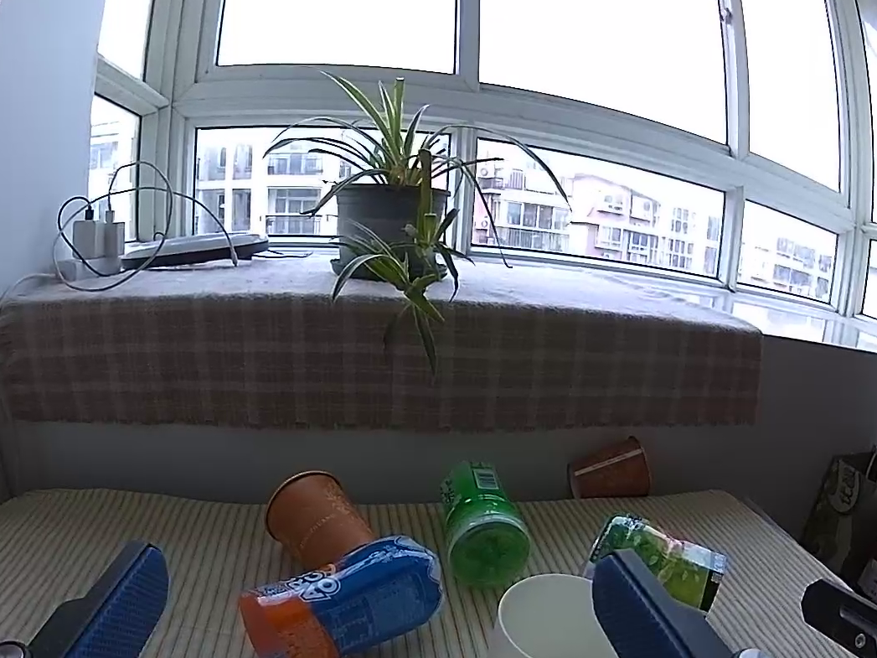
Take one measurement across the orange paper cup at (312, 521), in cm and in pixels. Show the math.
True size ≈ 6.1 cm
Edges: (282, 543), (346, 498)
Apparent size = √((346 − 282)² + (543 − 498)²) = 78 px
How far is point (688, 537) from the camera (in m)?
0.445
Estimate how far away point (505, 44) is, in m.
1.055
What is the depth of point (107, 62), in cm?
62.1
